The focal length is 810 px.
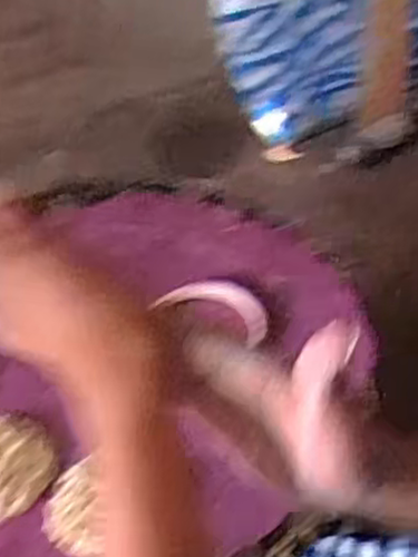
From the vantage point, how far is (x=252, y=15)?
937 mm

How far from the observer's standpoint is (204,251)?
2.033ft

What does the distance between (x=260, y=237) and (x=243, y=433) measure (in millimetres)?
274

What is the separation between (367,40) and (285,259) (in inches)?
17.47

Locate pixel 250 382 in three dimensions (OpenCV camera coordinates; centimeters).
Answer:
(1.8, 4.5, 35.0)

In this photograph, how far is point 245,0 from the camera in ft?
3.049

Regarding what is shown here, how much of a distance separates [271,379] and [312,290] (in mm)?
239

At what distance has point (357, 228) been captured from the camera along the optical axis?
104.0 centimetres

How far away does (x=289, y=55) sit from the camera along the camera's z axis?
0.963m

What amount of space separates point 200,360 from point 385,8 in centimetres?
70.0

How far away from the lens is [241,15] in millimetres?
942

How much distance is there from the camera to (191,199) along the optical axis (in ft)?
2.192

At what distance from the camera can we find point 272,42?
95.4cm

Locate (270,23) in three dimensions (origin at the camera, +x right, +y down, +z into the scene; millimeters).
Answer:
(68, -281, 942)

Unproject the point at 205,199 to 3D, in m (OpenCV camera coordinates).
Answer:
(-0.003, -0.062, 0.663)

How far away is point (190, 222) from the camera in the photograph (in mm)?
639
